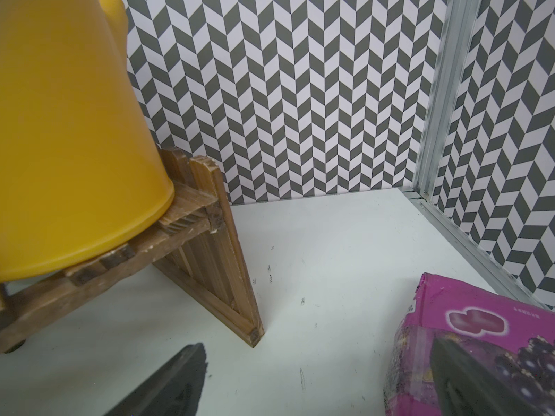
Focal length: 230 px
### Report the point-to-point distance between the surface at <75, 19> and the surface at <51, 138>. Reply in plain English.
Somewhere around 41 millimetres.

### What depth would a depth sensor at the camera report for the surface at <112, 216>? Reply in plain English.
Estimated at 111 millimetres.

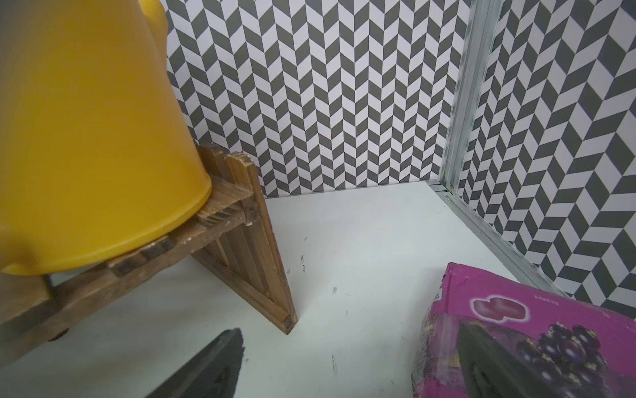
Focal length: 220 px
### Report the point-to-point distance between the surface at <592, 324> and the surface at <483, 163>. Reply in plain English.
Somewhere around 315 millimetres.

### What depth would a depth sensor at the camera report for the surface at <576, 318>? Reply in plain English.
Estimated at 163 millimetres.

